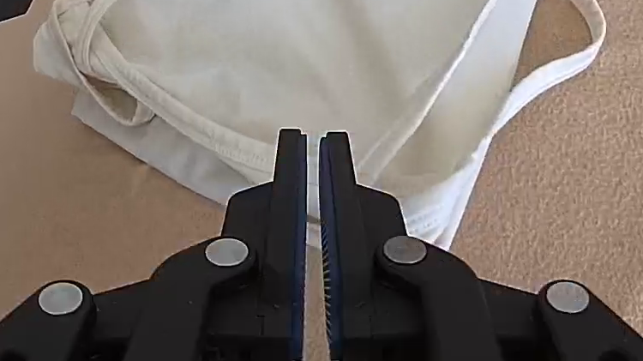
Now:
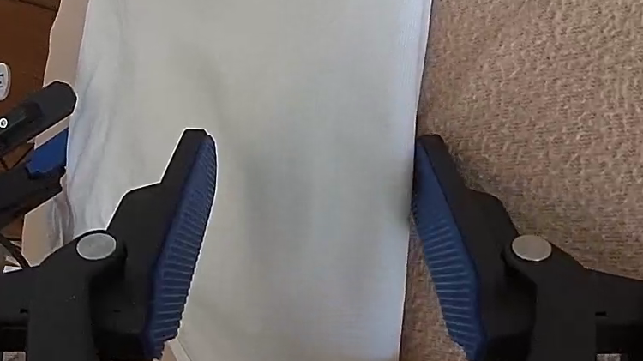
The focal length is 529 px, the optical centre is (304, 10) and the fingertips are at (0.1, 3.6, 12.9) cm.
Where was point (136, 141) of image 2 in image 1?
[212, 54]
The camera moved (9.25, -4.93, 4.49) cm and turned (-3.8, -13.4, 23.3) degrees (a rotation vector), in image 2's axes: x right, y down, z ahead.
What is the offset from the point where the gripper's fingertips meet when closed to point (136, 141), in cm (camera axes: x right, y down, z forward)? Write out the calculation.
Match in image 1: (212, 54)
Lens distortion: small
Without the rotation = (212, 54) rotated by (3.8, 13.4, -23.3) degrees = (351, 27)
Disparity in x = 351 − 136 = 215 px
Pixels from centre = 351 − 304 = 47 px
Depth = (focal length × move right − pixels from centre × move ahead) ÷ disparity = (529 × 9.25 − 47 × 4.49) ÷ 215 = (4893.25 − 211.03) ÷ 215 = 4682.22 ÷ 215 = 21.8 cm
Right of the camera ≈ -7.3 cm
Down from the camera ≈ 5.7 cm
Offset = (right, down, depth) − fingertips = (-7.3, 5.7, 21.8) − (0.1, 3.6, 12.9) = (-7.4, 2.1, 8.9) cm
Between the fingers? no
